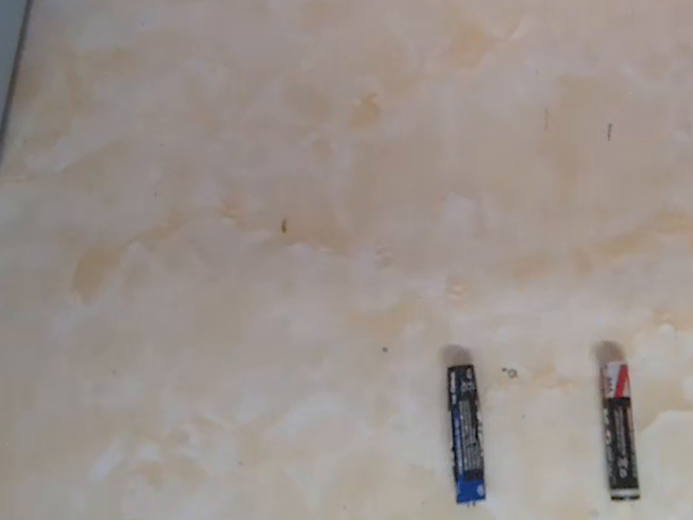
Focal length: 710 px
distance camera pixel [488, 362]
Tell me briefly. About 0.26 m from the camera.
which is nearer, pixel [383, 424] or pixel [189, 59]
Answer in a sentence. Pixel [383, 424] is closer.
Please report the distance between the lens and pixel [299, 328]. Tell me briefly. 0.28 m or so.
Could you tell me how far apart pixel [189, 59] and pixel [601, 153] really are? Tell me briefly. ~0.17 m
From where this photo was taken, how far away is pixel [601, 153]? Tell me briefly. Roughly 0.26 m.
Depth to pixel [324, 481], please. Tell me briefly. Close to 0.26 m.
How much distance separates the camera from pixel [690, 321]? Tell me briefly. 0.24 m, roughly.
